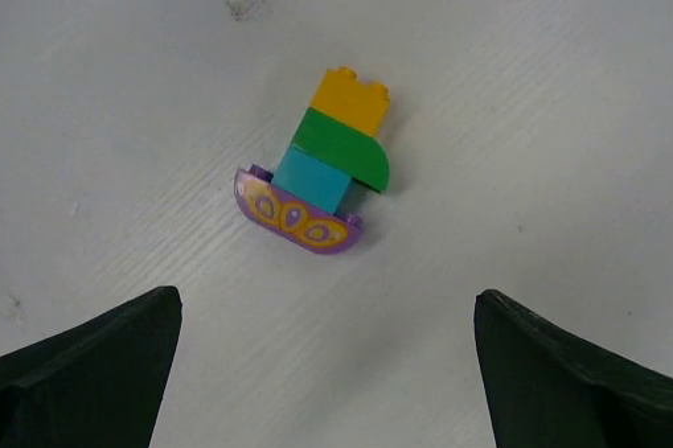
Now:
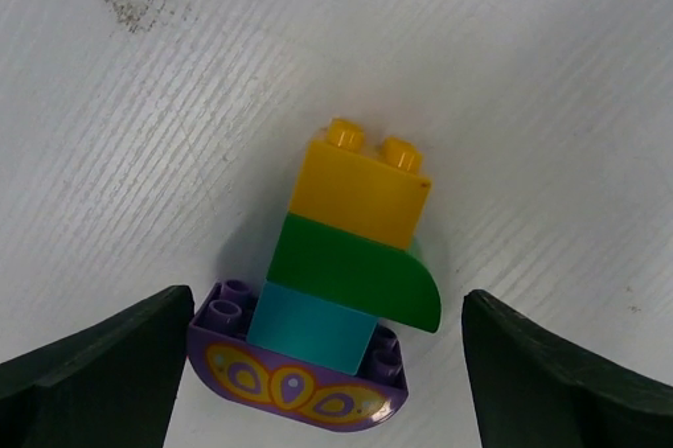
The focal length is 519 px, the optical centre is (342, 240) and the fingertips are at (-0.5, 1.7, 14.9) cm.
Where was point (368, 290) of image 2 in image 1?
[346, 157]
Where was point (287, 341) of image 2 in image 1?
[295, 185]
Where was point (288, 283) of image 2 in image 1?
[301, 148]
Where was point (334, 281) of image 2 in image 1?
[328, 150]
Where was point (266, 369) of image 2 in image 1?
[279, 202]
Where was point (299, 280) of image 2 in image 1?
[307, 147]
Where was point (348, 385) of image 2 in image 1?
[327, 220]
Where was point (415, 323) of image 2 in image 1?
[371, 183]
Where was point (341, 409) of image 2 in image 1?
[321, 236]
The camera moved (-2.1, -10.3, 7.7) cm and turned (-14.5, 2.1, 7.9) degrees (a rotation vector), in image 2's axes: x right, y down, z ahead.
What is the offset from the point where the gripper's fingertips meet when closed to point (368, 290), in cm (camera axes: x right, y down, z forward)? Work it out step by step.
Match in image 1: (346, 157)
Lens distortion: small
Without the rotation = (346, 157) rotated by (14.5, -2.1, -7.9) degrees = (305, 15)
Disparity in y = 15 - 290 = -275 px
Pixels from centre = 15 - 240 = -225 px
Depth = (focal length * move down - pixels from centre * move ahead) / disparity = (519 * (-10.3) - (-225) * 7.7) / (-275) = (-5345.7 - (-1732.5)) / (-275) = -3613.2 / (-275) = 13.1 cm
Right of the camera = (x - centre x) * depth / focal length = (368 - 342) * 13.1 / 519 = 0.7 cm
Down from the camera = (y - centre y) * depth / focal length = (290 - 240) * 13.1 / 519 = 1.3 cm
From the fingertips = (right, down, depth) - fingertips = (0.7, 1.3, 13.1) - (-0.5, 1.7, 14.9) = (1.2, -0.4, -1.8) cm
Between the fingers? maybe
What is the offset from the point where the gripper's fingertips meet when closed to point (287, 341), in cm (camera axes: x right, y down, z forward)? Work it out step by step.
Match in image 1: (295, 185)
Lens distortion: small
Without the rotation = (295, 185) rotated by (14.5, -2.1, -7.9) degrees = (255, 54)
Disparity in y = 54 - 341 = -287 px
Pixels from centre = 54 - 240 = -186 px
Depth = (focal length * move down - pixels from centre * move ahead) / disparity = (519 * (-10.3) - (-186) * 7.7) / (-287) = (-5345.7 - (-1432.2)) / (-287) = -3913.5 / (-287) = 13.6 cm
Right of the camera = (x - centre x) * depth / focal length = (287 - 342) * 13.6 / 519 = -1.4 cm
Down from the camera = (y - centre y) * depth / focal length = (341 - 240) * 13.6 / 519 = 2.6 cm
From the fingertips = (right, down, depth) - fingertips = (-1.4, 2.6, 13.6) - (-0.5, 1.7, 14.9) = (-0.9, 0.9, -1.3) cm
Between the fingers? yes
